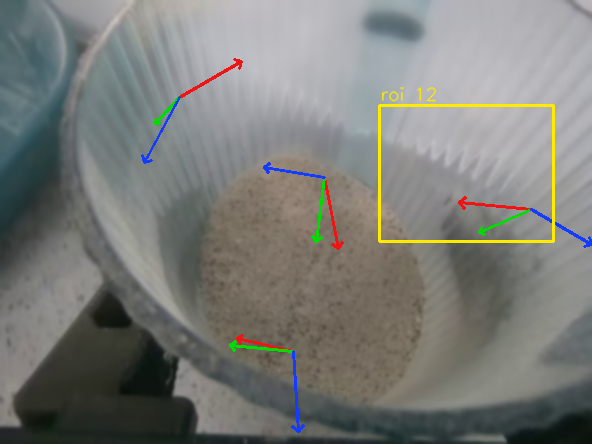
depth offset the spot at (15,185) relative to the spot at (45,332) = -1.2 inches
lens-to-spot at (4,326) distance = 8.2 inches
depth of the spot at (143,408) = 2.5 inches
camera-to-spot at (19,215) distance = 9.2 inches
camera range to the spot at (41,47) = 7.6 inches
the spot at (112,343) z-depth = 3.0 inches
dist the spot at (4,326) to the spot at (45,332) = 0.8 inches
